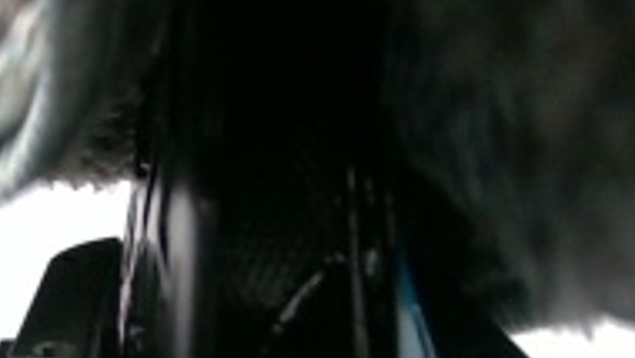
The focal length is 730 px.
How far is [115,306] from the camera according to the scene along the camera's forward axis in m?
0.079

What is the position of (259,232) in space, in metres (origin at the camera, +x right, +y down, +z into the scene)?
(-0.006, 0.005, 0.072)

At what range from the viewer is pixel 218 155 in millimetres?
72

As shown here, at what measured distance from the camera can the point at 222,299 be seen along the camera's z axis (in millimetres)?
69

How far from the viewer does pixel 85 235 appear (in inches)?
8.76

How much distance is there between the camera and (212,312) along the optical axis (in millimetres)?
67

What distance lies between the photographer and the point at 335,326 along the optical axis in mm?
71

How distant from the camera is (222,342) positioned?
67 millimetres

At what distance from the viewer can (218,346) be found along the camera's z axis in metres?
0.067

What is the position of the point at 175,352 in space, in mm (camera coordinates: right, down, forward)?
(-13, 16, 65)

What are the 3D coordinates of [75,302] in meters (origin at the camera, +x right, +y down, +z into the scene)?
(-0.027, 0.014, 0.077)

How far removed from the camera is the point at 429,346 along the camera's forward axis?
0.245ft
